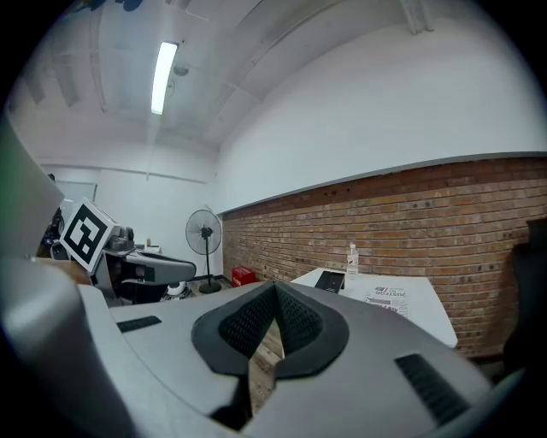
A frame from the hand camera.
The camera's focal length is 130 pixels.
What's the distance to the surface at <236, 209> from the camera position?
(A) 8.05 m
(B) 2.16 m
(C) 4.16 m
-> B
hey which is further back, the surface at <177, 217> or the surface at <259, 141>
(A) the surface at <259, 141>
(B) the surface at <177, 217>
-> B
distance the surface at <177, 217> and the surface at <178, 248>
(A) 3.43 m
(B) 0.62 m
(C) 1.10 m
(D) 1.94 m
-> B
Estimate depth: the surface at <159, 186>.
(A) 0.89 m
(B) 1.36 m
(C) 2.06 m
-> C
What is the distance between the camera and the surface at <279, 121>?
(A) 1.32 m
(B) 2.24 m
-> A
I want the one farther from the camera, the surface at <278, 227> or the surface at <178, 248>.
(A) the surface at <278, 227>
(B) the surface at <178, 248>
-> B
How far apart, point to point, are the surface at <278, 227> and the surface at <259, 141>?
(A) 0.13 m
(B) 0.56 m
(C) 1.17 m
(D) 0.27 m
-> C
